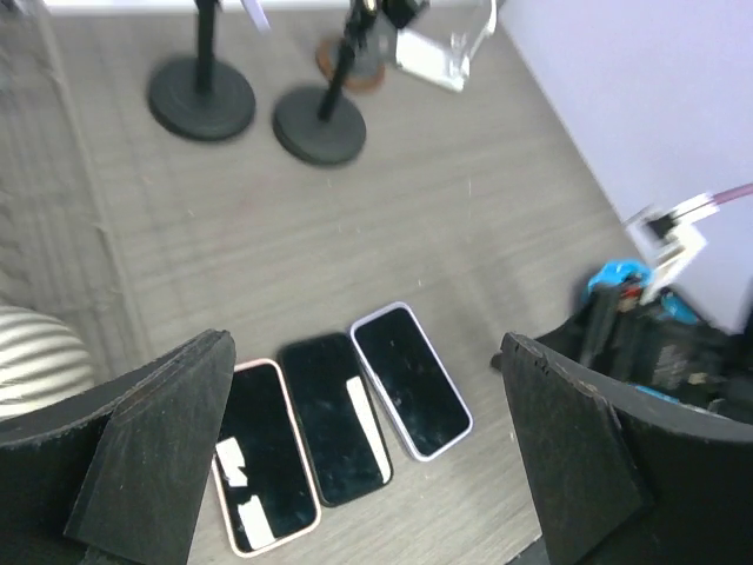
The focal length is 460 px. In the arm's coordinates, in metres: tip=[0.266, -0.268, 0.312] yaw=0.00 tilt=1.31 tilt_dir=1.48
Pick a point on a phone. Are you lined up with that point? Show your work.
Phone: at (427, 409)
Where the gripper would land, going straight down: (253, 434)
Offset right in the image: about 0.166 m
Offset up in the image: about 0.030 m
Image right, in the arm's axes = (cos(yaw), sin(yaw)) = (cos(0.00), sin(0.00)) = (1.000, 0.000)
Image up, in the arm's axes = (-sin(yaw), cos(yaw)) = (0.000, 1.000)
Move = offset right * image right + offset up * image up = 0.166 * (1.000, 0.000) + 0.030 * (0.000, 1.000) = (0.166, 0.030) m
Target = tip + move = (0.266, -0.268) + (0.166, 0.030) = (0.432, -0.238) m
Length of the move = sqrt(0.166^2 + 0.030^2) = 0.169 m
Lined up (within 0.02 m)? 0.169 >= 0.02, so no
